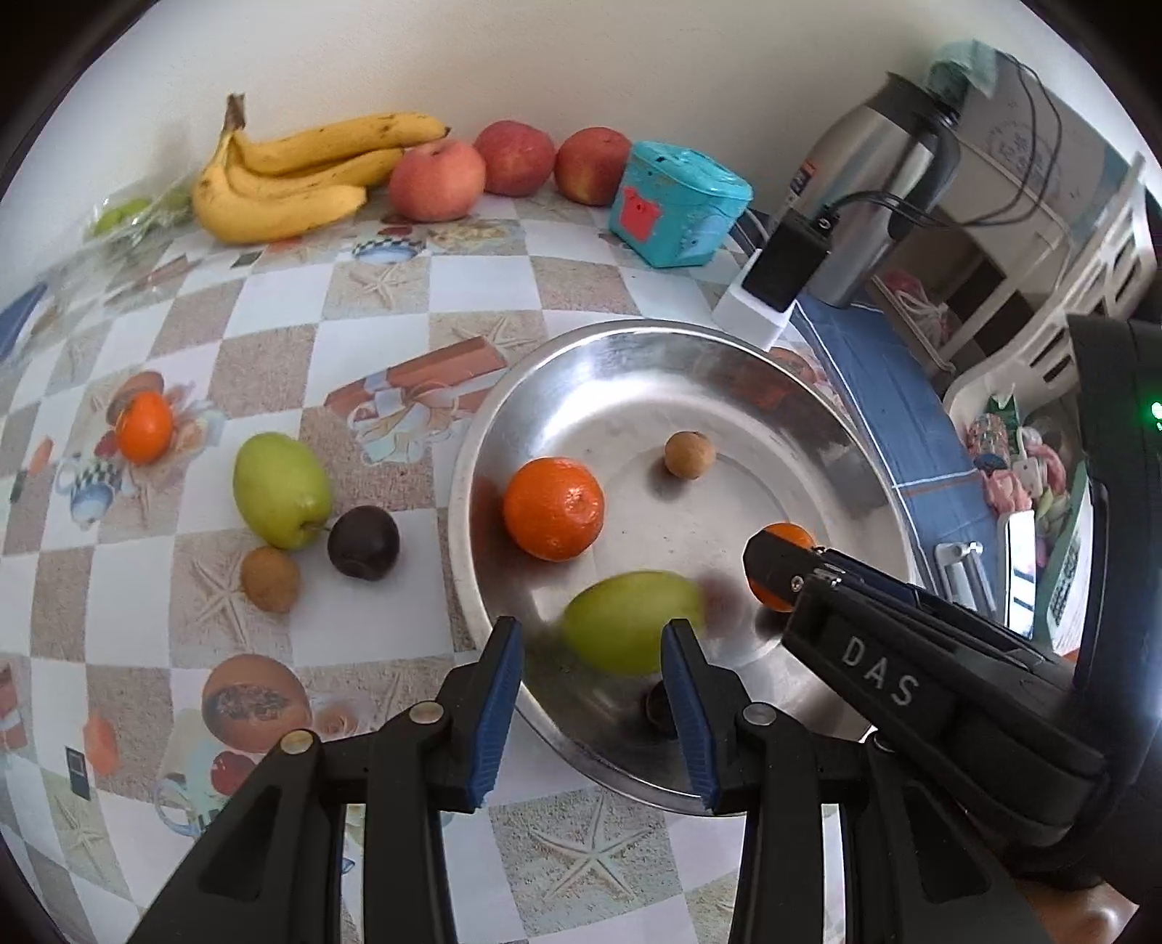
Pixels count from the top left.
Is the bowl near (603, 394) a place that the green pear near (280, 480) reaches by moving closer to the camera or farther from the camera? -> Farther
Which side is the green pear on compared to the orange near (554, 502) in the image, right or left? -> Left
is the bowl near (603, 394) left or right of the green pear in this picture? -> Right
Check this for me: is the orange near (554, 502) narrower than 20 millimetres? -> No
